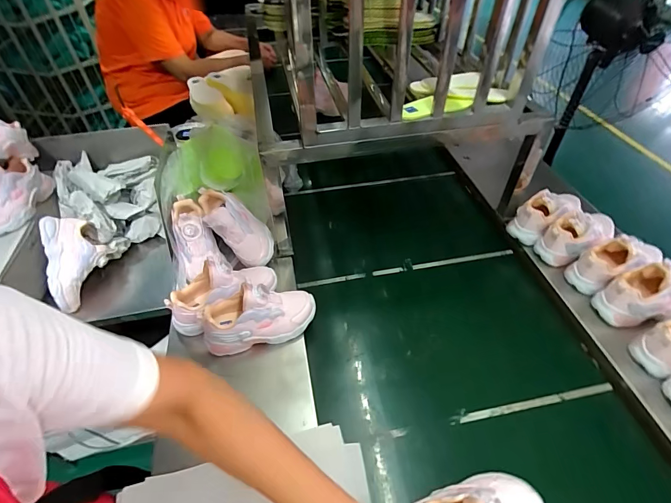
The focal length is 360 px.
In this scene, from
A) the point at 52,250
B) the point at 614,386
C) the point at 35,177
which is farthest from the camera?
the point at 35,177

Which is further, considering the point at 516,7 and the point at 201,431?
the point at 516,7

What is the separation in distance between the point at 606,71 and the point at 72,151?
5.157 feet

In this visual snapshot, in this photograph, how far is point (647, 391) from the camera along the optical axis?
58.9 cm

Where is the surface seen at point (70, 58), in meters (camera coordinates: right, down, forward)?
(-1.338, -0.974, 1.810)

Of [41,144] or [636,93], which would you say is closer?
[41,144]

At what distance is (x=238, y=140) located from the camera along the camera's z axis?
36.44 inches

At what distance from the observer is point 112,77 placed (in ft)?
4.62

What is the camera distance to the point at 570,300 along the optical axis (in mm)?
720

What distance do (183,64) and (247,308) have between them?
1.22 m

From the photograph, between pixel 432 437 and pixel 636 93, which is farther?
pixel 636 93

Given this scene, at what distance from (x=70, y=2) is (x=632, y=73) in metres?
2.34

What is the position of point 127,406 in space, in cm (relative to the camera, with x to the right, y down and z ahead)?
(-17.1, 12.7, 30.3)

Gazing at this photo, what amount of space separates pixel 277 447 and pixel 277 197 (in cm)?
59.4

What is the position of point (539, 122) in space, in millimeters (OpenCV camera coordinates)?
(373, -237, 661)

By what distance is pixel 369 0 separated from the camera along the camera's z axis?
2.622 feet

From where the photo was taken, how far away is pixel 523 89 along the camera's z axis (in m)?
0.61

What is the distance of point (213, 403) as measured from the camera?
0.37 m

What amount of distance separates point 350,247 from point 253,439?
1.11 m

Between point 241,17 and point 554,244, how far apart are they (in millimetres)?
2064

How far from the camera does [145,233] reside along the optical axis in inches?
34.19

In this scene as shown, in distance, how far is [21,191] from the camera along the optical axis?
0.77 meters

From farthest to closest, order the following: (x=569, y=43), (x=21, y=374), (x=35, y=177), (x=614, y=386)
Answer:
(x=569, y=43) → (x=35, y=177) → (x=614, y=386) → (x=21, y=374)
